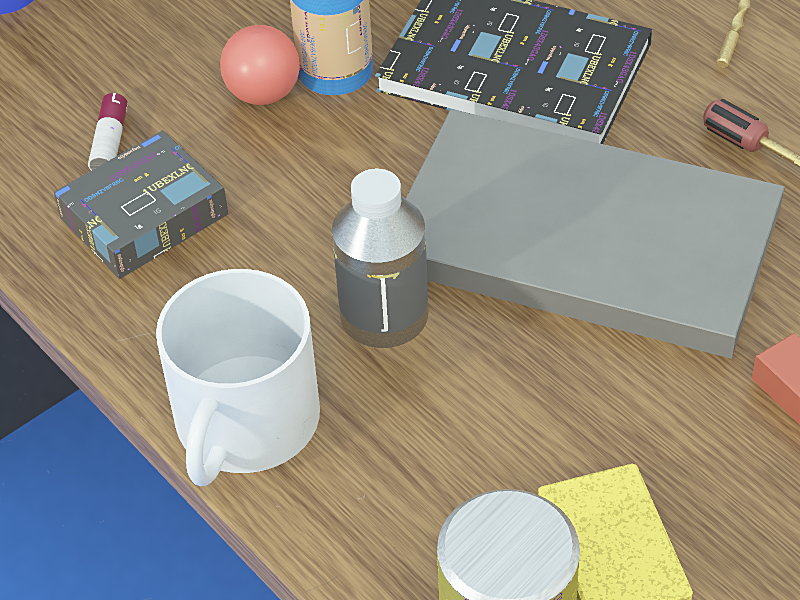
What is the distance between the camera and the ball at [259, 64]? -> about 1.28 metres
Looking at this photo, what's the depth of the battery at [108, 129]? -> about 1.29 metres
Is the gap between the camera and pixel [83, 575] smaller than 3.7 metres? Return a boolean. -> true
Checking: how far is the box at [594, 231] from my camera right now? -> about 1.21 metres
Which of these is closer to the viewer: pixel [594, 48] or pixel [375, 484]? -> pixel [375, 484]
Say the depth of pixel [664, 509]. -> about 1.09 metres
